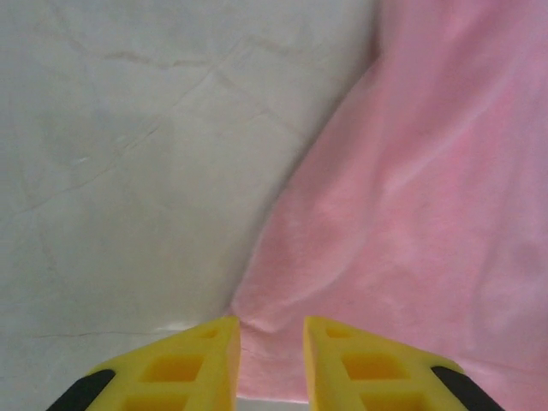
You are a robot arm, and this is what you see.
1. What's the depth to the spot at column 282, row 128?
roughly 4.5 inches
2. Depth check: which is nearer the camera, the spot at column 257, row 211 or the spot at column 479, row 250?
the spot at column 257, row 211
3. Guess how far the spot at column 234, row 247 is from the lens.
roughly 4.4 inches
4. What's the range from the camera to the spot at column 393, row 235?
roughly 5.5 inches
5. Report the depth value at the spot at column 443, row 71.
roughly 5.3 inches
